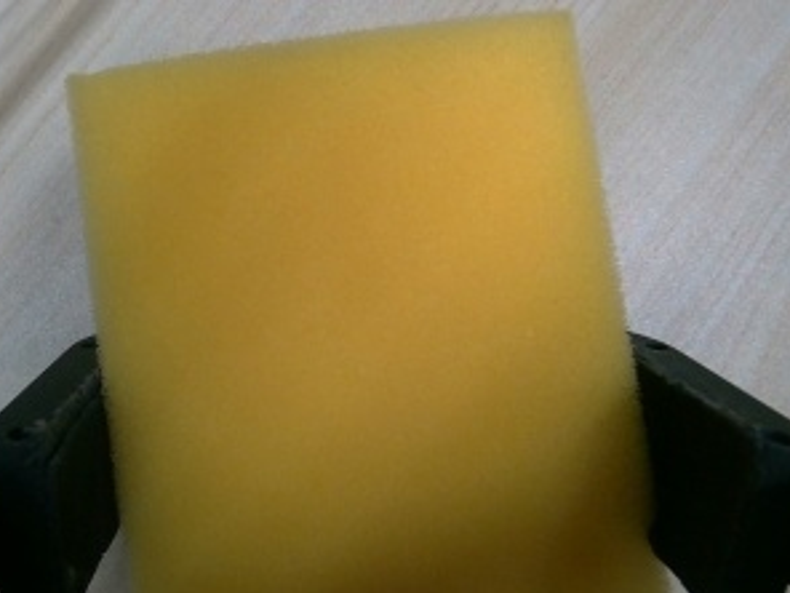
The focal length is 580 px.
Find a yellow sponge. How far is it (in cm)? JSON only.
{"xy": [348, 321], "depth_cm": 7.1}
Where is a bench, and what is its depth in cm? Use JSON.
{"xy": [761, 161], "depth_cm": 11.3}
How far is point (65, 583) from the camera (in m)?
0.066
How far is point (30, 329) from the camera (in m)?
0.107
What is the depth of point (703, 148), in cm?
11.3
